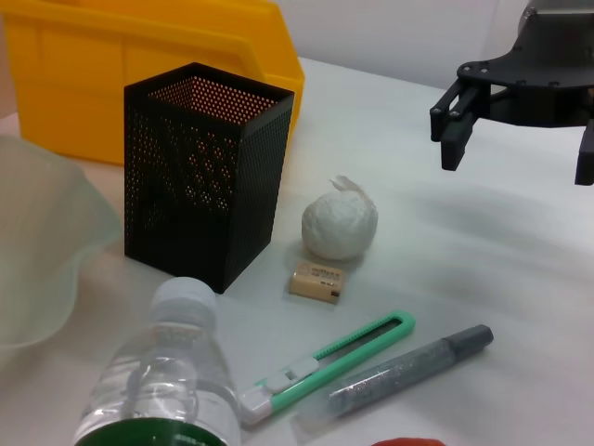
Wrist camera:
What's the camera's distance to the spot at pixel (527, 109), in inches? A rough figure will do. Approximately 13 in.
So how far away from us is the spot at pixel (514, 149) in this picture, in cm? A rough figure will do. Maybe 63 cm.
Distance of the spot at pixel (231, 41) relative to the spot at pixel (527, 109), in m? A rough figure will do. ~0.19 m
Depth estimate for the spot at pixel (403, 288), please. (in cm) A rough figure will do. The camera is 38 cm from the spot at pixel (403, 288).
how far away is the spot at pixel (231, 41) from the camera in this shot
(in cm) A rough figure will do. It's roughly 38 cm from the lens.
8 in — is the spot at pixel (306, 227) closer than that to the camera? No
